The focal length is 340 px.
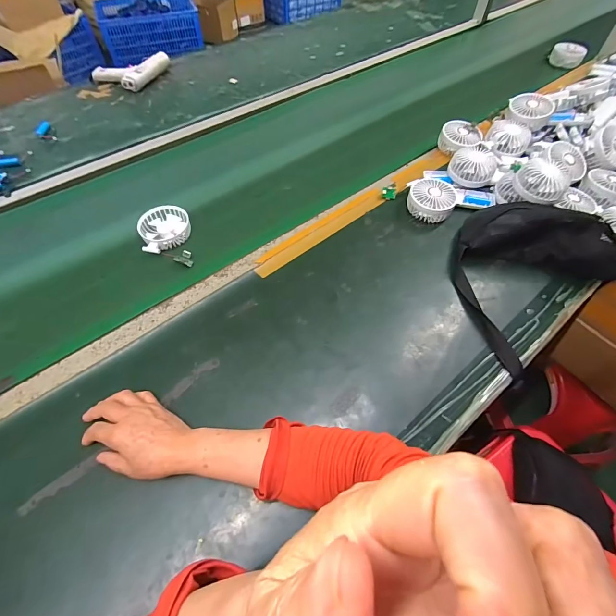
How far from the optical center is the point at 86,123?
806 mm

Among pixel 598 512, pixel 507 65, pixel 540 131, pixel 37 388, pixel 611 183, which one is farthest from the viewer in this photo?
pixel 507 65

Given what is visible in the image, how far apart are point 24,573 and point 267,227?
62.5 cm

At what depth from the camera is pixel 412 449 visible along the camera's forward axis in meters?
0.348

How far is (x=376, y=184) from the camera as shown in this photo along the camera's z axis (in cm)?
68.7

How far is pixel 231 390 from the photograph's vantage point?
1.546ft

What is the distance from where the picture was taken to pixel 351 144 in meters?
0.750

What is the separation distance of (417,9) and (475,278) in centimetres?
114.8

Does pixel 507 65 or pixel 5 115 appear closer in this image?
pixel 5 115

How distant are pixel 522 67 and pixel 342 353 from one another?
105.8cm

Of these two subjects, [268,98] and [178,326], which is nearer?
[178,326]

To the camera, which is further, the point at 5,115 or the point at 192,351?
the point at 5,115

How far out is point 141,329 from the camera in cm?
51.4

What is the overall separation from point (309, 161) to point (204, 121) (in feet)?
0.971

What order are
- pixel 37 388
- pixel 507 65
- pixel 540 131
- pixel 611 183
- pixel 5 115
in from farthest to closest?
pixel 507 65 → pixel 5 115 → pixel 540 131 → pixel 611 183 → pixel 37 388

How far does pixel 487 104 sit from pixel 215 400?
986 millimetres

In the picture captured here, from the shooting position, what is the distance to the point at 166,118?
0.820m

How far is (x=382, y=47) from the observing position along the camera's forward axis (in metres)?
1.023

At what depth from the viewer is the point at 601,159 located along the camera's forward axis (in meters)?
0.628

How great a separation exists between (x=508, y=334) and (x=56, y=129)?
3.436ft

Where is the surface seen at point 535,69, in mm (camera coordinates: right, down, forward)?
(652, -681, 961)

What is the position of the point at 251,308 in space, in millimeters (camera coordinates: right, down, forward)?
(-91, 1, 538)

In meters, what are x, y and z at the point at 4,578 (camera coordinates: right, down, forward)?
(-0.331, 0.295, 0.367)
